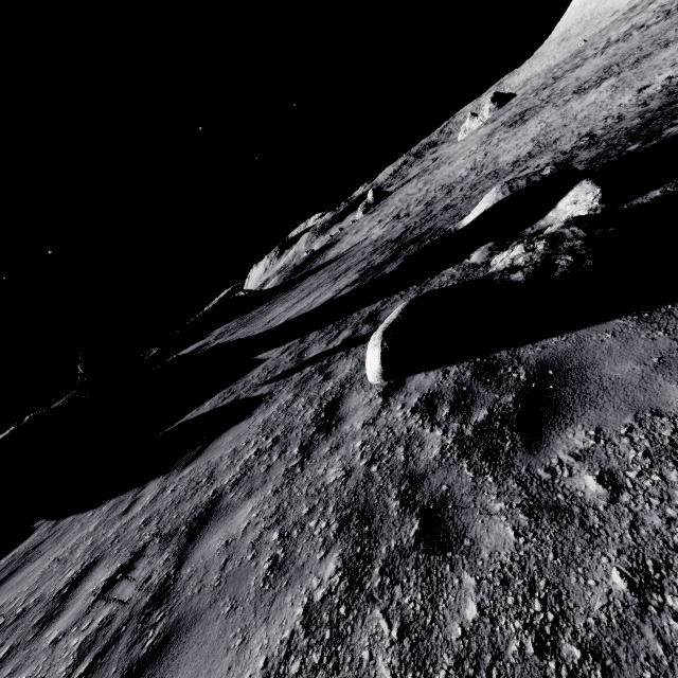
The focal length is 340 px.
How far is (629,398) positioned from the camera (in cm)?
249

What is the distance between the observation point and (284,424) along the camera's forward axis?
5469 millimetres

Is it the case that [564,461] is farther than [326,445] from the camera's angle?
No

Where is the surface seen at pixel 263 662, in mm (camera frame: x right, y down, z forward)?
(-495, 2116, 2217)

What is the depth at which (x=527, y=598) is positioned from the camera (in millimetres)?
1770

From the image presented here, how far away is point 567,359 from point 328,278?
2267cm

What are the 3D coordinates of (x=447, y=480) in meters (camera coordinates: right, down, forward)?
(0.87, 1.14, 2.72)

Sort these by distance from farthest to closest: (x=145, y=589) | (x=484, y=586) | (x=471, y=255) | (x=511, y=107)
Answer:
1. (x=511, y=107)
2. (x=471, y=255)
3. (x=145, y=589)
4. (x=484, y=586)

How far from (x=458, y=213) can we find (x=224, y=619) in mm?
19624

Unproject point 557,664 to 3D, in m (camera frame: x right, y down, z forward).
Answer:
(0.97, 1.44, 1.50)

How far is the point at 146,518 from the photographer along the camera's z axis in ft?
17.0

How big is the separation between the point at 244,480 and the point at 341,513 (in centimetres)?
202

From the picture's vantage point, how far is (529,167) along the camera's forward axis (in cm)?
1878

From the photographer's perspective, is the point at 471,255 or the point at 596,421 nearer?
the point at 596,421

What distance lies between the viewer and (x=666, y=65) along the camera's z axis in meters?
19.9

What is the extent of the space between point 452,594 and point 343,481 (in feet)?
5.12

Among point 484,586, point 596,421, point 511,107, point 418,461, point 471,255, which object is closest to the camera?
point 484,586

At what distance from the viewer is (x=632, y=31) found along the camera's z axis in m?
45.7

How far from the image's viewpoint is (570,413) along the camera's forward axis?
2.65 meters

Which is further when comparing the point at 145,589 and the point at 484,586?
the point at 145,589

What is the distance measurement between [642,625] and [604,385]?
68.2 inches

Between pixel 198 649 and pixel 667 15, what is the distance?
205 ft

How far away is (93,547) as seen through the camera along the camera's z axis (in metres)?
5.30
